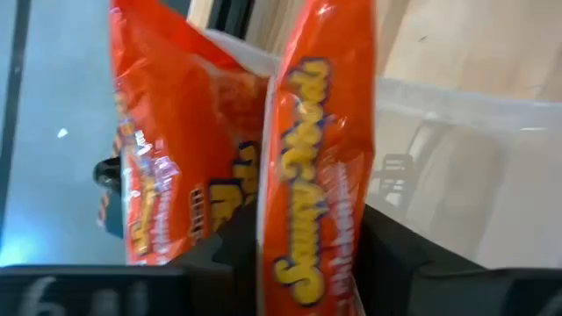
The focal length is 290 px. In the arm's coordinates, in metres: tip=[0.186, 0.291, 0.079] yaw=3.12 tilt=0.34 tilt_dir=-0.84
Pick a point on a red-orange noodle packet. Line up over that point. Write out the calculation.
Red-orange noodle packet: at (317, 167)
Going straight down, the gripper lands at: (309, 209)
Error right in the picture ≈ 0.008 m
Error up in the picture ≈ 0.022 m
Picture right, in the arm's axes = (cos(yaw), sin(yaw)) = (cos(3.12), sin(3.12)) = (-1.000, 0.022)
Picture up, in the arm's axes = (-sin(yaw), cos(yaw)) = (-0.022, -1.000)
Move = error right × picture right + error up × picture up = 0.008 × (-1.000, 0.022) + 0.022 × (-0.022, -1.000) = (-0.008, -0.022) m
Target = tip + move = (0.186, 0.291) + (-0.008, -0.022) = (0.178, 0.269) m
Distance to move = √((-0.008)² + (-0.022)²) = 0.023 m
Already lined up (within 0.02 m)? 0.023 ≥ 0.02, so no
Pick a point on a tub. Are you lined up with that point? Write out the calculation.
Tub: at (464, 150)
Going straight down, the gripper lands at: (309, 209)
Error right in the picture ≈ 0.083 m
Error up in the picture ≈ 0.019 m
Picture right, in the arm's axes = (cos(yaw), sin(yaw)) = (cos(3.12), sin(3.12)) = (-1.000, 0.022)
Picture up, in the arm's axes = (-sin(yaw), cos(yaw)) = (-0.022, -1.000)
Move = error right × picture right + error up × picture up = 0.083 × (-1.000, 0.022) + 0.019 × (-0.022, -1.000) = (-0.083, -0.017) m
Target = tip + move = (0.186, 0.291) + (-0.083, -0.017) = (0.103, 0.274) m
Distance to move = √((-0.083)² + (-0.017)²) = 0.085 m
Lined up (within 0.02 m)? 0.085 ≥ 0.02, so no
